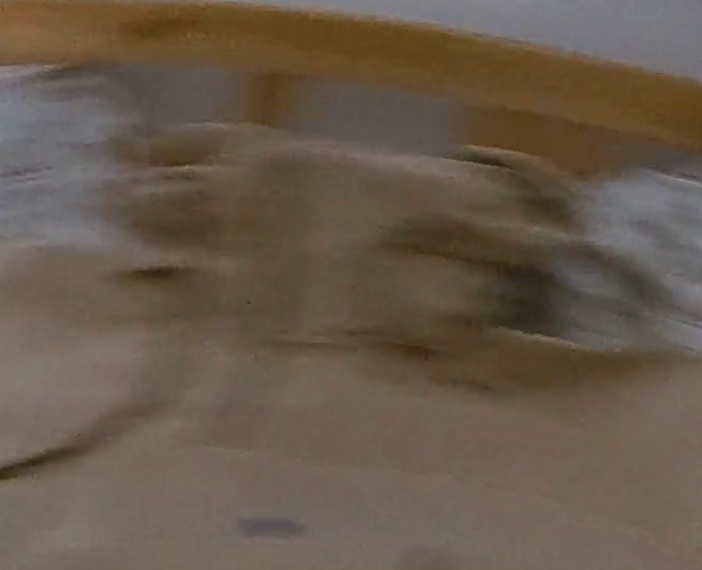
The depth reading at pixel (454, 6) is 672 mm.
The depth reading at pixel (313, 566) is 298 mm.
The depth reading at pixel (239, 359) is 410 mm.
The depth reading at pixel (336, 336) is 402 mm.
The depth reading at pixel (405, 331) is 401 mm.
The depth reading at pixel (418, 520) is 323 mm.
